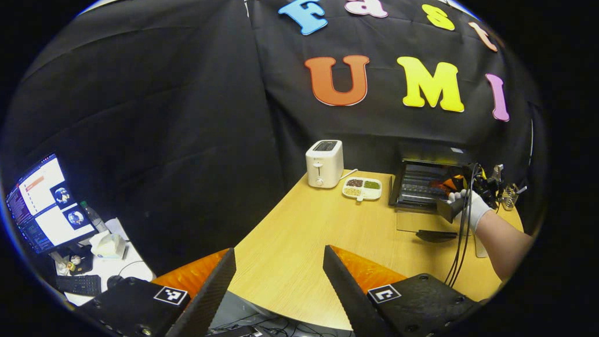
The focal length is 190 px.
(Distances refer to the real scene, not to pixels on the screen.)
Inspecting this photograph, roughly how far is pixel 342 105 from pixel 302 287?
2.649 ft

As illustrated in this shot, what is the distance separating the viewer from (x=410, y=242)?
407 mm

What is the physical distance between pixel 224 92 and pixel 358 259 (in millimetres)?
775

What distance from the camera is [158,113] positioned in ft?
1.537

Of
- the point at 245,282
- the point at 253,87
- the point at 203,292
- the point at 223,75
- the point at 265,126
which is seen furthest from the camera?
the point at 265,126

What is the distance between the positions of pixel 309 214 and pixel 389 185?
36.4 centimetres

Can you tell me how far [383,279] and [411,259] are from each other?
402mm

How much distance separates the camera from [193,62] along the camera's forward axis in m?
0.509

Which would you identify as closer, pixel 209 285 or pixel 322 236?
pixel 209 285

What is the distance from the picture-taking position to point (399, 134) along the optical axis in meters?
0.750

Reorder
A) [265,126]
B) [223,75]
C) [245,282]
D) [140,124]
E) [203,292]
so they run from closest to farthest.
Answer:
[203,292] < [245,282] < [140,124] < [223,75] < [265,126]

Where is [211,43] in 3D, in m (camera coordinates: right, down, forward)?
(-0.339, -0.594, 0.531)

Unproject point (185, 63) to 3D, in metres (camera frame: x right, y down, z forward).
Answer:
(-0.406, -0.452, 0.485)

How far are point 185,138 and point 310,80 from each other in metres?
0.627

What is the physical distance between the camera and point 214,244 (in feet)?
2.501

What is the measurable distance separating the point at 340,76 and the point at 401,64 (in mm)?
307

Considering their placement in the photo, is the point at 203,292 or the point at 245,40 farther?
the point at 245,40

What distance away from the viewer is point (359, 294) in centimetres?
7.0

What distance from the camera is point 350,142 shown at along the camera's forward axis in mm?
857

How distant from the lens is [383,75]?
0.672 m

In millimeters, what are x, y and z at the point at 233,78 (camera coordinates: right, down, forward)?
(-270, -445, 672)

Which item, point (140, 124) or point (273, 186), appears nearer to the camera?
point (140, 124)

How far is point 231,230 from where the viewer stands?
2.755 feet
